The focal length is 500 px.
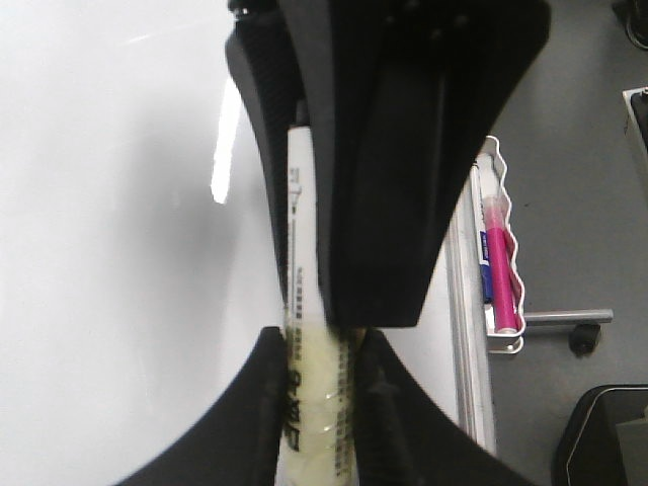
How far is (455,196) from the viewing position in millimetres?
102

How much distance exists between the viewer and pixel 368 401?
0.089 meters

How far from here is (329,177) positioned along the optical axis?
0.095 metres

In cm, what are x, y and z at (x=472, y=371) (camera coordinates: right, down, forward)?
(7.0, 7.0, 23.8)

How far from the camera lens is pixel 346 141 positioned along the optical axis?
9.2cm

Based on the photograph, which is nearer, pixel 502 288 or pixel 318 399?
pixel 318 399

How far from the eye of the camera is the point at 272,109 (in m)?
0.151

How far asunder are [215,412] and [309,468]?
0.036m

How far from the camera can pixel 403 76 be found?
0.306ft

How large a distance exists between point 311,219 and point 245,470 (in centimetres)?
5.3

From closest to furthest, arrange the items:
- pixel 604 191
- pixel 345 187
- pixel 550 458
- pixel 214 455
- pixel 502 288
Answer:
pixel 214 455
pixel 345 187
pixel 502 288
pixel 550 458
pixel 604 191

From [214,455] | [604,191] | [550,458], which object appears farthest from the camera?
[604,191]

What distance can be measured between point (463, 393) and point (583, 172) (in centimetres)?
114.3

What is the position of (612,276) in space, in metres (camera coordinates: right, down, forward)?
(0.612, 0.116, 1.073)

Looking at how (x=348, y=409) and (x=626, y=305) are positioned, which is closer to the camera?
(x=348, y=409)

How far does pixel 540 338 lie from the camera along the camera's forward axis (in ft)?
3.442

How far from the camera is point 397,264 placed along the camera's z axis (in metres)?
0.102

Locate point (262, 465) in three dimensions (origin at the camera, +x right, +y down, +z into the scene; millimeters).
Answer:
(-8, 31, 65)

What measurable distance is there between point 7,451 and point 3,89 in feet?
0.761

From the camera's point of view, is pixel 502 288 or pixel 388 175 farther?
pixel 502 288

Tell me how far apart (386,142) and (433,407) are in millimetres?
47

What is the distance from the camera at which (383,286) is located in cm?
10.3

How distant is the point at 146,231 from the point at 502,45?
0.698 feet
